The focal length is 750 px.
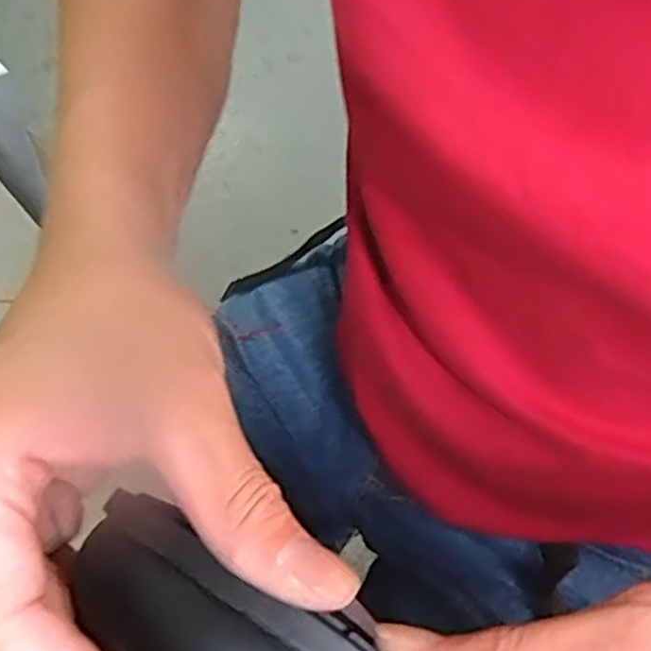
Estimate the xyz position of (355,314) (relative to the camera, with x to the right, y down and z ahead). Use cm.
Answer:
(1.6, -0.6, 37.0)

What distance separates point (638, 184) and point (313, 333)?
0.314 metres

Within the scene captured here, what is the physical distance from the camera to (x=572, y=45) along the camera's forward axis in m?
0.208

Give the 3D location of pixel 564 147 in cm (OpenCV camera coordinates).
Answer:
(7.4, -5.5, 22.4)

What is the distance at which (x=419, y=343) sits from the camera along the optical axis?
1.127 ft

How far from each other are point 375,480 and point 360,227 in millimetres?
187

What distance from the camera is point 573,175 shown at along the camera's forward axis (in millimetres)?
227

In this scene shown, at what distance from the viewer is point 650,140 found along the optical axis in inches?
8.14

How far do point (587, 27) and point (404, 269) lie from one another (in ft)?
0.435

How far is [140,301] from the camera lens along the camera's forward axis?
0.710ft

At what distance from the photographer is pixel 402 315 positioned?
339 millimetres

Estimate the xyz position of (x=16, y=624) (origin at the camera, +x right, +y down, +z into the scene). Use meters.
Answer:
(-0.070, 0.067, 0.174)

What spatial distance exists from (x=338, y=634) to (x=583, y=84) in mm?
168

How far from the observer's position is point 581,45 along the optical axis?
0.206 metres

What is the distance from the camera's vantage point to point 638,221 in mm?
220

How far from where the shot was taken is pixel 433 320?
0.323 m
